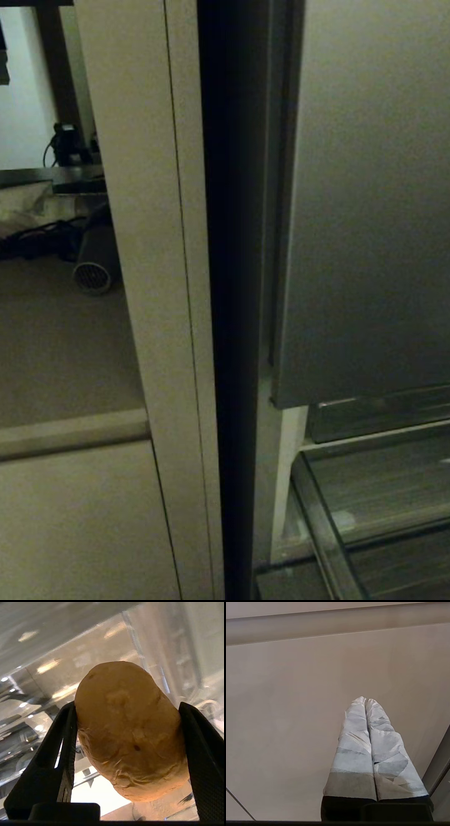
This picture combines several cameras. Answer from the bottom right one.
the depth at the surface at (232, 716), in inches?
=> 11 in
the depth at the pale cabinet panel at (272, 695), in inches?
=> 10 in
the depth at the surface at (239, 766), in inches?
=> 14 in
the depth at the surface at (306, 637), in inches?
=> 9 in
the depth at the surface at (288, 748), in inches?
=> 14 in
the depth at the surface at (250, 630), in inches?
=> 8 in
